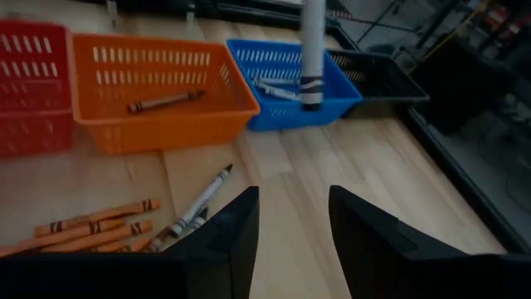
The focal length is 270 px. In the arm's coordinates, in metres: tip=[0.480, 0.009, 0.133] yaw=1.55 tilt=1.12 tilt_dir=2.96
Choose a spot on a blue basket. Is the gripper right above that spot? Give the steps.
Blue basket: pixel (285, 83)
Where the gripper would land: (224, 288)
Offset right in the image ≈ 0.057 m
Offset up in the image ≈ 0.282 m
Image right, in the arm's axes = (cos(yaw), sin(yaw)) = (cos(1.55), sin(1.55)) = (0.021, 1.000)
Image up, in the arm's axes = (-sin(yaw), cos(yaw)) = (-1.000, 0.021)
Move = offset right × image right + offset up × image up = 0.057 × (0.021, 1.000) + 0.282 × (-1.000, 0.021) = (-0.281, 0.063) m
Target = tip + move = (0.480, 0.009) + (-0.281, 0.063) = (0.199, 0.072) m
Distance to move = √((-0.281)² + 0.063²) = 0.288 m
Lined up (within 0.02 m)? 0.288 ≥ 0.02, so no
